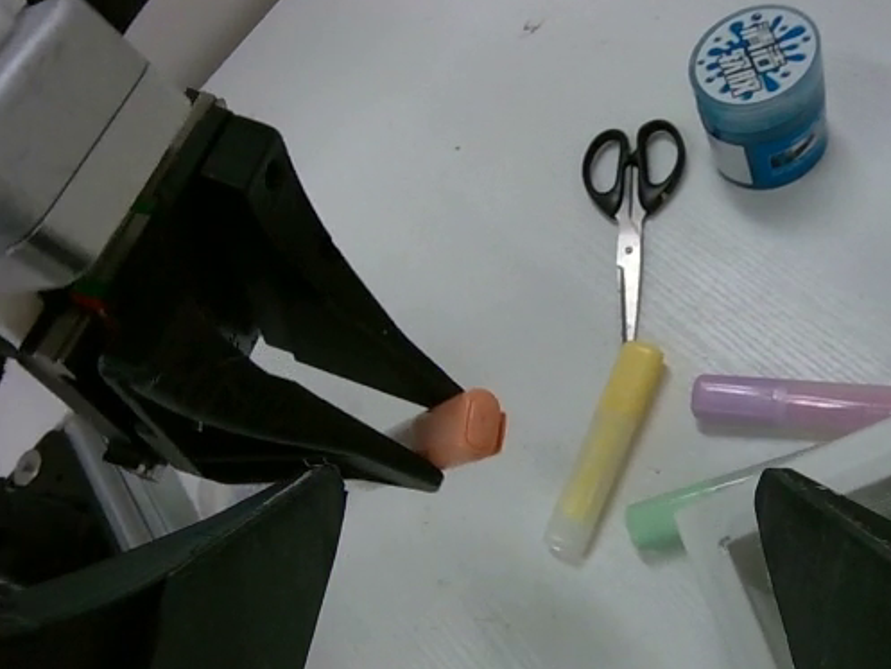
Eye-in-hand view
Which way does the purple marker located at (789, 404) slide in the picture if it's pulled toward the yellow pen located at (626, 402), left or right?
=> left
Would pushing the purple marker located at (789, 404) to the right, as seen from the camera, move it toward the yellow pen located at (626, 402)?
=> no
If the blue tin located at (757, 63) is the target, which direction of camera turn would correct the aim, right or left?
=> right
